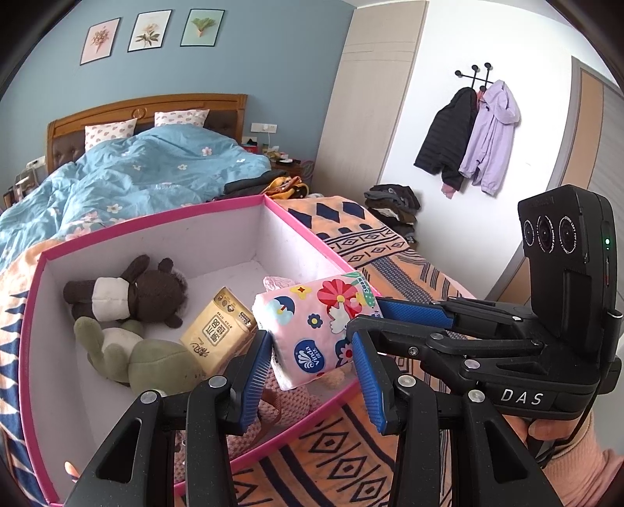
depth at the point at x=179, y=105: 50.6 inches
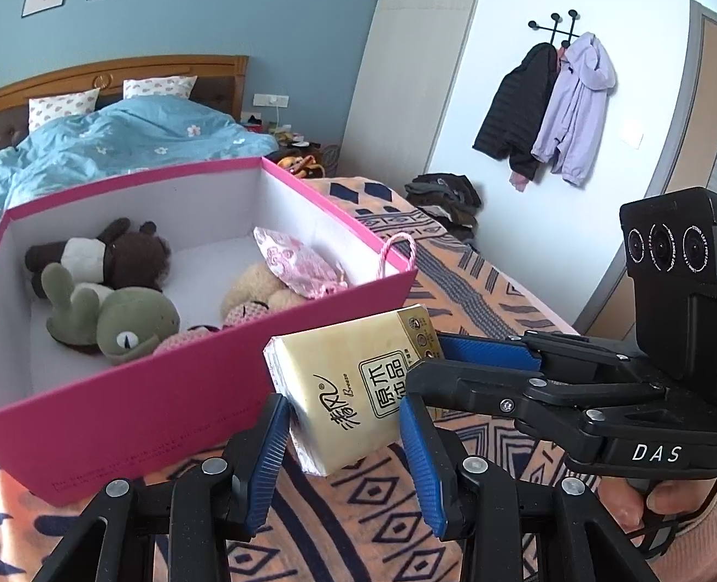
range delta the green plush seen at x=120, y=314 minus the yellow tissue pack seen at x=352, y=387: 2.8 inches
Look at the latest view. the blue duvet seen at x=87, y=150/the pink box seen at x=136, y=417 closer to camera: the pink box
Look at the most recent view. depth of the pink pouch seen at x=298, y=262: 10.5 inches
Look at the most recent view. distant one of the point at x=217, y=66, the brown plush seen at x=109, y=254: the point at x=217, y=66
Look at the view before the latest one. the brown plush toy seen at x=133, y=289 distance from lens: 7.8 inches
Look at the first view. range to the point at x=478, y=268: 49.3 inches
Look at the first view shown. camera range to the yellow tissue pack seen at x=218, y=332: 8.0 inches
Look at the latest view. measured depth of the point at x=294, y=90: 78.2 inches
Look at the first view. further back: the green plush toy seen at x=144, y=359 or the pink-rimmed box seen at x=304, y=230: the pink-rimmed box
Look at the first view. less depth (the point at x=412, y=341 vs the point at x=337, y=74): the point at x=412, y=341
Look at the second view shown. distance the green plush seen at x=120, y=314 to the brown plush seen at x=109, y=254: 3.9 inches
